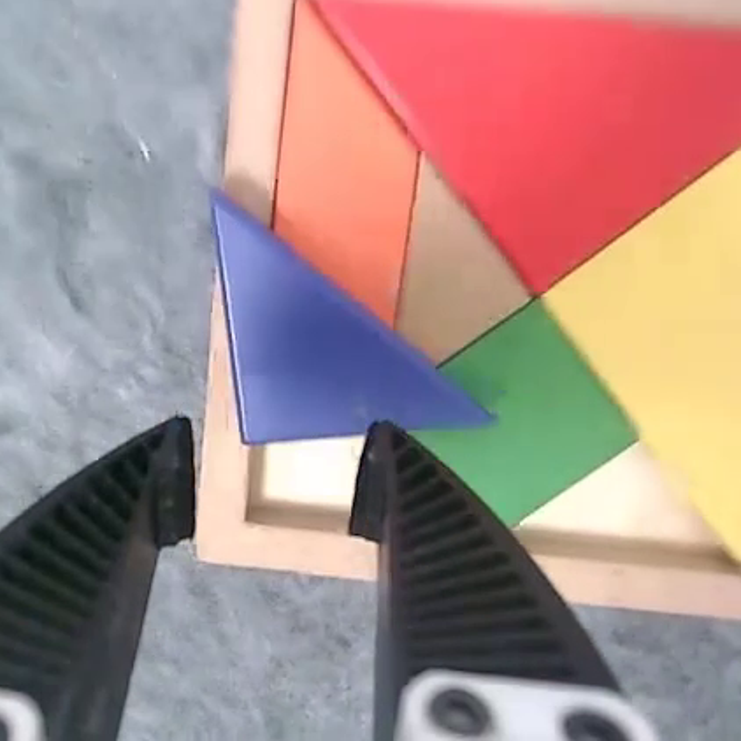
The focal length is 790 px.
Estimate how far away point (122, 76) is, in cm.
15.5
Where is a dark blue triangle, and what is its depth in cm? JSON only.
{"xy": [316, 355], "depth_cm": 14.8}
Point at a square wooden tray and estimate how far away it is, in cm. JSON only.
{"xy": [257, 107], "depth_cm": 14.7}
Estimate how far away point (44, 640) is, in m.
0.084
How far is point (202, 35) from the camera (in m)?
0.152
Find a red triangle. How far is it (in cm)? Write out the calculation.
Location: (573, 107)
Edges: (527, 284), (554, 14)
Size in the image = √((554 - 527)² + (284 - 14)²) = 271 px
Real size ≈ 4.8 cm
Distance from the camera = focal length × real size / size in the image = 790 × 4.8 / 271 = 14.0 cm
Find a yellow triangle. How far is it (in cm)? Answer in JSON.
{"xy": [712, 320], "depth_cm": 14.9}
